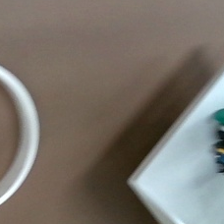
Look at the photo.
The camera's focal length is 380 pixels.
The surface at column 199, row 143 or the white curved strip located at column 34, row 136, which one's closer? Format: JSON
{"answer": "white curved strip located at column 34, row 136"}
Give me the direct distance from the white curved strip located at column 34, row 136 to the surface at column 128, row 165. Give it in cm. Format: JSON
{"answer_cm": 15.3}
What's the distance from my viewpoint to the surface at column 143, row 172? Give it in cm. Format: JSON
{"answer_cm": 40.6}
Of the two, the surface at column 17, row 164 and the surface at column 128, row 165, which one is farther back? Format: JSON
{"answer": "surface at column 128, row 165"}
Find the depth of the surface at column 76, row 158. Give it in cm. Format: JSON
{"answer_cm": 44.8}
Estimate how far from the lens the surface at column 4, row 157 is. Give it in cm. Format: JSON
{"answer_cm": 39.1}
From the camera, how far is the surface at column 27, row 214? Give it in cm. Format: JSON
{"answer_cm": 42.1}
